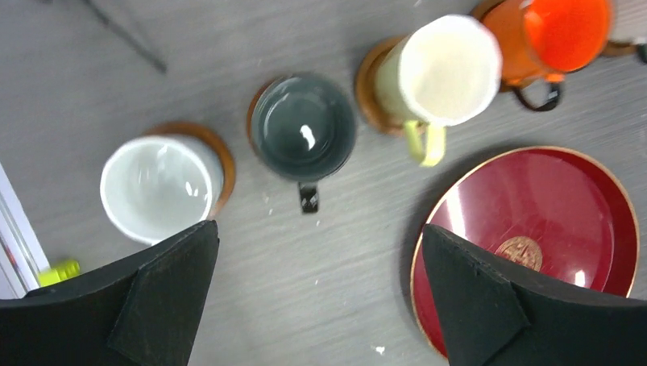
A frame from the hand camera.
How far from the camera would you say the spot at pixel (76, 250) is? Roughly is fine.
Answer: 0.38 m
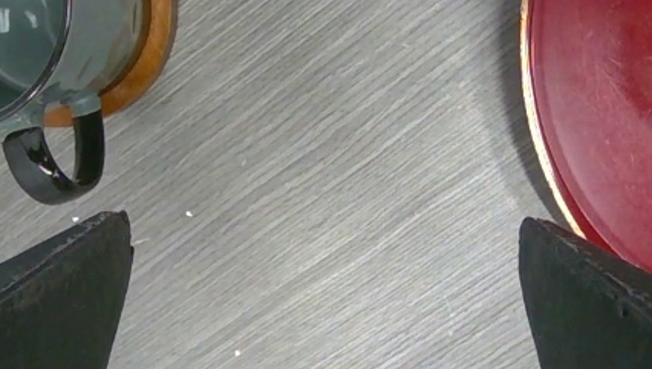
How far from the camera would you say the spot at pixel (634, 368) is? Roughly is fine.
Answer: 0.09 m
